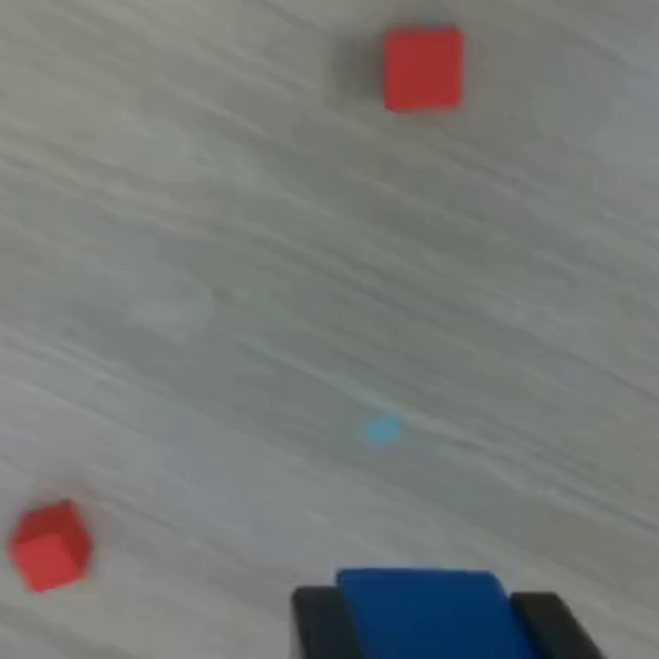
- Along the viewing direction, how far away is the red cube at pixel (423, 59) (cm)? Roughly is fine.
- around 35 cm
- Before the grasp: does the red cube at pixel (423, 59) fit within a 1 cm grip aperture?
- no
